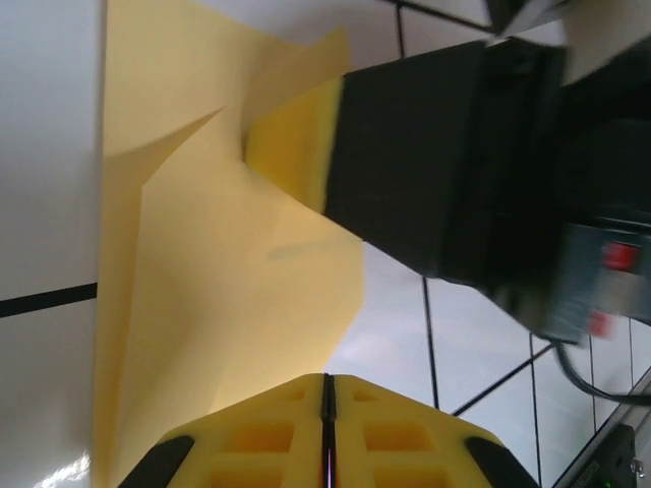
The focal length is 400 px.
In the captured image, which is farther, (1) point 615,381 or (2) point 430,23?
(1) point 615,381

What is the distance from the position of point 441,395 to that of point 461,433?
145mm

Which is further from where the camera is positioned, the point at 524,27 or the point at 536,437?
the point at 536,437

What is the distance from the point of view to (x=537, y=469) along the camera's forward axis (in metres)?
0.27

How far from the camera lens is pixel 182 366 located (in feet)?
0.39

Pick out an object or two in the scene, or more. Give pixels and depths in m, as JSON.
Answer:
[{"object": "sheet", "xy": [225, 285], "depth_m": 0.128}]

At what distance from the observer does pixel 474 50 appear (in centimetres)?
9.4

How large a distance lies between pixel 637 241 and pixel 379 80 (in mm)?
65

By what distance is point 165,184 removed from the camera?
116mm

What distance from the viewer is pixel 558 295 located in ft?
0.26

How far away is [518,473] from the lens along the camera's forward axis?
5.5cm

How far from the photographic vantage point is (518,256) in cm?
9.6

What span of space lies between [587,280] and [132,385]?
0.11 m

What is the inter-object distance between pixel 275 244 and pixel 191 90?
0.06m

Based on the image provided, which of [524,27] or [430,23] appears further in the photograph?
[430,23]

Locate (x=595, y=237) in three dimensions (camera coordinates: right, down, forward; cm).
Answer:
(5.2, -0.2, 7.6)

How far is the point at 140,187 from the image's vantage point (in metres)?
0.11

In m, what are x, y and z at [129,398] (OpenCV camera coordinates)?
(-0.054, 0.042, 0.111)
